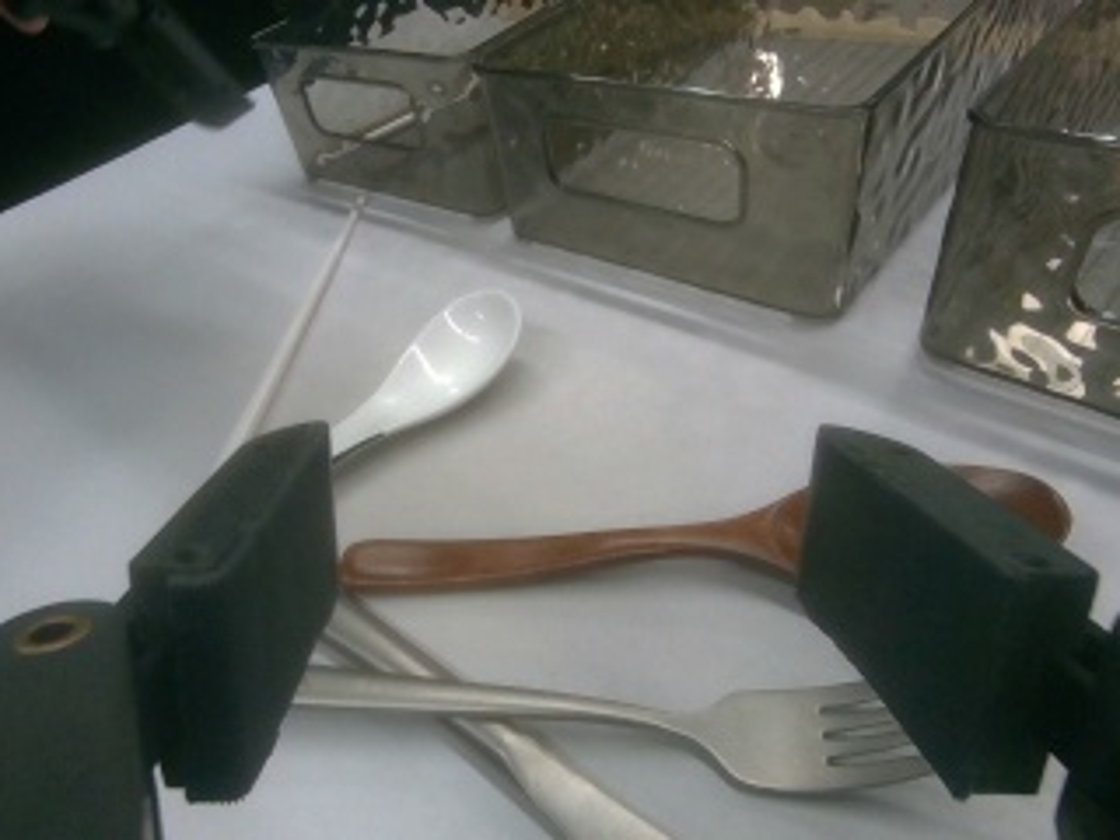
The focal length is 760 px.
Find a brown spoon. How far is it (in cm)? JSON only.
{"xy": [754, 537], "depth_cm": 19.4}
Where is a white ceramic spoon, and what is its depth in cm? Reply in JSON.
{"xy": [456, 355], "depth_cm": 27.4}
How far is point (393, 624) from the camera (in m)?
0.207
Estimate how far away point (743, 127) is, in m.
0.233
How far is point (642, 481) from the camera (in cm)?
22.9
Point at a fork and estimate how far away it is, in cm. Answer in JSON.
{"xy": [792, 740], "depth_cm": 16.3}
